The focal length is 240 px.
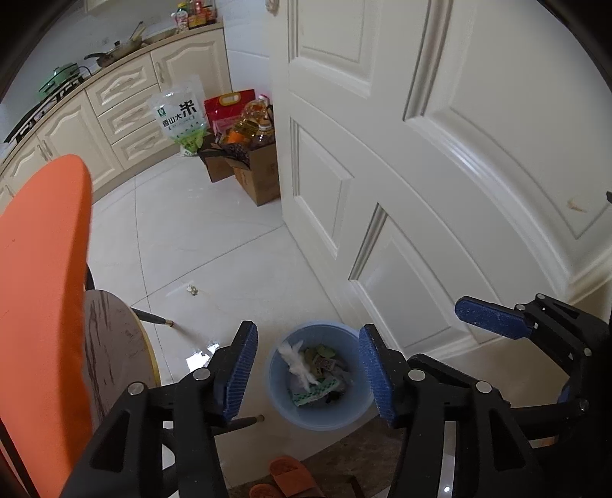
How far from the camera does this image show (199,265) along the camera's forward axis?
3.077ft

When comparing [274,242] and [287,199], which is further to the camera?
[274,242]

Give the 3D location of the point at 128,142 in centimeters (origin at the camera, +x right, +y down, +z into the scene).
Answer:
(-113.2, -75.7, 106.9)

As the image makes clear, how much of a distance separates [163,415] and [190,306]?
0.89 metres

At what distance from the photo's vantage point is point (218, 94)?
1140 mm

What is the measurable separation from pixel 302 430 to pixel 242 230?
81.7 cm

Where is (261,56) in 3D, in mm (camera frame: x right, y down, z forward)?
(-192, -829, 701)

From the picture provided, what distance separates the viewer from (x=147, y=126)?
42.06 inches

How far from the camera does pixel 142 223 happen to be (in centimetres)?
106.1

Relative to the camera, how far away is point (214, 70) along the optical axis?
39.15 inches

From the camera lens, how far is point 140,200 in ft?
3.76

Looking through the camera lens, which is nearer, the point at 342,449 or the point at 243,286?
the point at 342,449

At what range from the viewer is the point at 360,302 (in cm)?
52.4

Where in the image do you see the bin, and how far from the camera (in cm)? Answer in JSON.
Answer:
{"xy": [281, 406], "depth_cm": 49.9}

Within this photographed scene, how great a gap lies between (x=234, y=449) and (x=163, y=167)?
1.56m

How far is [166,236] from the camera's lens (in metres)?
1.01

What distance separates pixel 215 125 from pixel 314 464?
1493 mm
